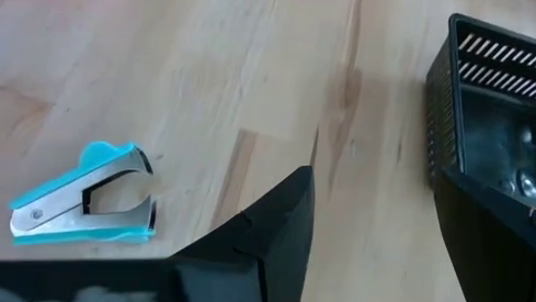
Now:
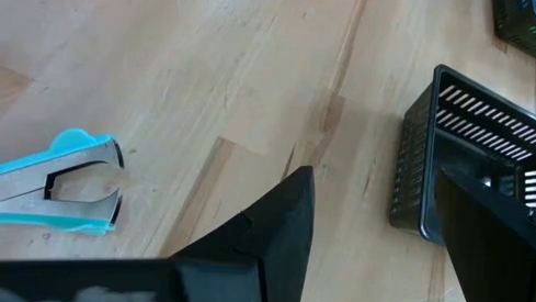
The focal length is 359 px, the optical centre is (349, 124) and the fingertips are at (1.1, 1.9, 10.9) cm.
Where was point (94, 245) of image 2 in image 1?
[140, 252]
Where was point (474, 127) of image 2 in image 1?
[502, 76]
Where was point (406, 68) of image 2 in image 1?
[420, 29]
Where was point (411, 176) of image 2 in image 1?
[444, 135]
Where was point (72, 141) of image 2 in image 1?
[98, 155]
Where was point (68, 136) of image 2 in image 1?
[93, 151]
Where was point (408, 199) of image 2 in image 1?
[444, 159]
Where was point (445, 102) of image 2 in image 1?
[467, 54]
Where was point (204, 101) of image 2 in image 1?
[220, 96]
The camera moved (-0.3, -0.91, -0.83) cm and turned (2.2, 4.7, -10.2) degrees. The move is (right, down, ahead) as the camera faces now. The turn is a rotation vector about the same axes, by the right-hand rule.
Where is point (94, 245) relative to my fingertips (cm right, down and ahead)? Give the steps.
Match in image 1: (140, 252)
Lens distortion: small
With the camera's turn undone = (140, 252) rotated by (-2.2, -4.7, 10.2) degrees = (73, 231)
Shift in x = 73 - 94 = -21 px
Pixels from centre = 73 - 349 = -276 px
Depth = (focal length * move right - pixels from centre * move ahead) / shift = (359 * (-0.3) - (-276) * (-0.83)) / (-21) = (-107.7 - 229.08) / (-21) = -336.78 / (-21) = 16.0 cm
Right of the camera: about -11.5 cm
Down from the camera: about 5.5 cm
From the fingertips = (right, down, depth) - fingertips = (-11.5, 5.5, 16.0) - (1.1, 1.9, 10.9) = (-12.6, 3.6, 5.1) cm
Is that point where the fingertips would close? no
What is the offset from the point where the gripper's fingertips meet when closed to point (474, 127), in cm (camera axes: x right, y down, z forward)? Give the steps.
Match in image 1: (502, 76)
Lens distortion: small
With the camera's turn undone = (502, 76) rotated by (-2.2, -4.7, 10.2) degrees = (473, 115)
Shift in y = 115 - 127 = -12 px
Pixels from centre = 115 - 124 = -9 px
Depth = (focal length * move down - pixels from centre * move ahead) / shift = (359 * (-0.91) - (-9) * (-0.83)) / (-12) = (-326.69 - 7.47) / (-12) = -334.16 / (-12) = 27.8 cm
Right of the camera = (x - centre x) * depth / focal length = (474 - 349) * 27.8 / 359 = 9.7 cm
Down from the camera = (y - centre y) * depth / focal length = (127 - 124) * 27.8 / 359 = 0.2 cm
From the fingertips = (right, down, depth) - fingertips = (9.7, 0.2, 27.8) - (1.1, 1.9, 10.9) = (8.6, -1.7, 16.9) cm
Is that point where the fingertips would close? no
